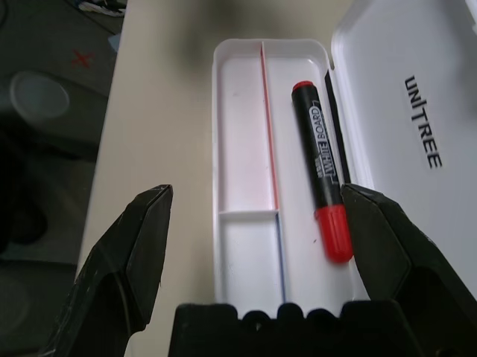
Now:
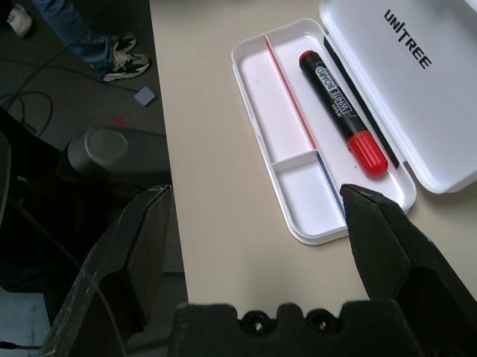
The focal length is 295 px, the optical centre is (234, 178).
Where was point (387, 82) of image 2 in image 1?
[382, 157]
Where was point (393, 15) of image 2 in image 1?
[416, 86]
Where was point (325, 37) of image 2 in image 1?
[328, 72]
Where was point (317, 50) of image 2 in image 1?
[316, 84]
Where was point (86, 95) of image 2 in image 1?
[52, 17]
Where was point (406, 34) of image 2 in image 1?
[423, 116]
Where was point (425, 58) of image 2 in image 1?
[436, 155]
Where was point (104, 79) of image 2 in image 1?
[79, 6]
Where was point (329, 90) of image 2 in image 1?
[318, 140]
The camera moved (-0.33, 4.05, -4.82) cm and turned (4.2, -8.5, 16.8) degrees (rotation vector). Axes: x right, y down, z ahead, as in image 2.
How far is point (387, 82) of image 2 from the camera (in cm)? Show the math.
Match in image 1: (382, 157)
Lens distortion: small
Corrected for the turn = (382, 157) rotated by (-4.2, 8.5, -16.8) degrees = (429, 126)
Shift in y = 126 - 82 = 44 px
Pixels from centre = 126 - 178 = -52 px
Depth = (focal length · move down - pixels from centre · move ahead) / shift = (295 · 4.05 - (-52) · (-4.82)) / 44 = (1194.75 - 250.64) / 44 = 944.11 / 44 = 21.5 cm
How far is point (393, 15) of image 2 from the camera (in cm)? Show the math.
Match in image 1: (416, 86)
Lens distortion: small
Corrected for the turn = (416, 86) rotated by (-4.2, 8.5, -16.8) degrees = (440, 43)
Shift in x = 440 - 393 = 47 px
Pixels from centre = 440 - 234 = 206 px
Depth = (focal length · move right - pixels from centre · move ahead) / shift = (295 · (-0.33) - 206 · (-4.82)) / 47 = (-97.35 - (-992.92)) / 47 = 895.57 / 47 = 19.1 cm
